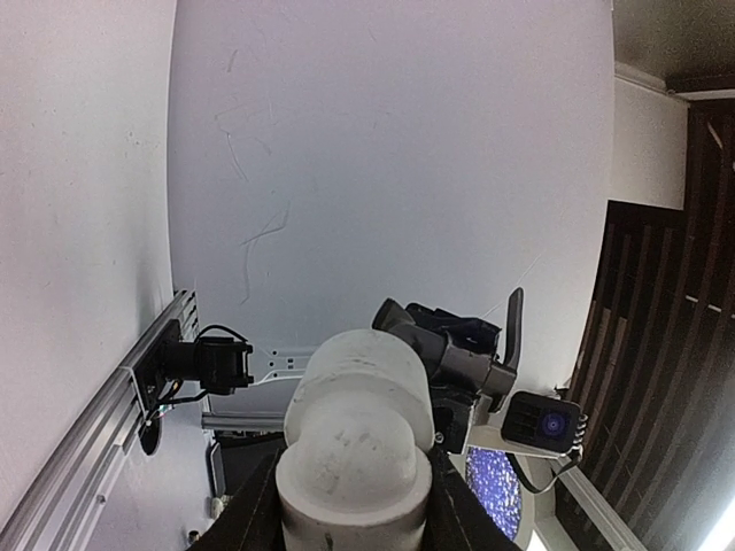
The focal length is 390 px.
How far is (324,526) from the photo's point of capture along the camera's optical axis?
6.2 cm

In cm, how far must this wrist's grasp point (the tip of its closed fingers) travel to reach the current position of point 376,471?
3.1

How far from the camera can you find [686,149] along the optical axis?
134.6 cm

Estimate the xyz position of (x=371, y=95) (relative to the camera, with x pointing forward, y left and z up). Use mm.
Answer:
(682, -25, 322)

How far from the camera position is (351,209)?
0.734 meters

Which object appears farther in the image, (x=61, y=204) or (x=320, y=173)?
(x=320, y=173)

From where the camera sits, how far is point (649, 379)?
67.58 inches

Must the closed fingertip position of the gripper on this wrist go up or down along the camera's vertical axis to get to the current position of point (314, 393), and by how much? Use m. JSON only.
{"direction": "up", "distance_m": 0.023}

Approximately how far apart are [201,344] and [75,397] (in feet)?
0.759

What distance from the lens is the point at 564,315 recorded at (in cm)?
87.1

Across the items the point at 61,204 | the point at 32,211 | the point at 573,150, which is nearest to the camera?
the point at 32,211

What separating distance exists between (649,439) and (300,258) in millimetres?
2145

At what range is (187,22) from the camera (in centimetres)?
58.8

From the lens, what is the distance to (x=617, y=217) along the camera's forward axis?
6.547ft

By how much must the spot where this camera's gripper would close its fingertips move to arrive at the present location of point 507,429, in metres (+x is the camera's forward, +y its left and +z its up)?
(0.136, -0.097, -0.054)

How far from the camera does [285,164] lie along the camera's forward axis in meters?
0.695

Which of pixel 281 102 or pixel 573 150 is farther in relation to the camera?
pixel 573 150

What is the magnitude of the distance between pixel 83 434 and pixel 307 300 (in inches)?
19.81

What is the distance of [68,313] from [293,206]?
1.505 feet

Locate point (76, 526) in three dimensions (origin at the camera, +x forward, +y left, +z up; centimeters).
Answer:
(26.1, 28.2, -25.8)

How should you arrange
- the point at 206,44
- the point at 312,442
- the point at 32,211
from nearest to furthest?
the point at 312,442
the point at 32,211
the point at 206,44

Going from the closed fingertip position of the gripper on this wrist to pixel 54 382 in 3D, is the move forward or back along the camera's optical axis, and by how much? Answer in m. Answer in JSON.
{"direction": "forward", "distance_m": 0.198}

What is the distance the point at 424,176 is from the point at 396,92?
0.561 feet

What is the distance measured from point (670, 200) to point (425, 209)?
1489 millimetres

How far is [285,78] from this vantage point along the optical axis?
0.652m

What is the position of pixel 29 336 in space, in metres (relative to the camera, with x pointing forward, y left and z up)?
(0.258, 0.291, -0.060)
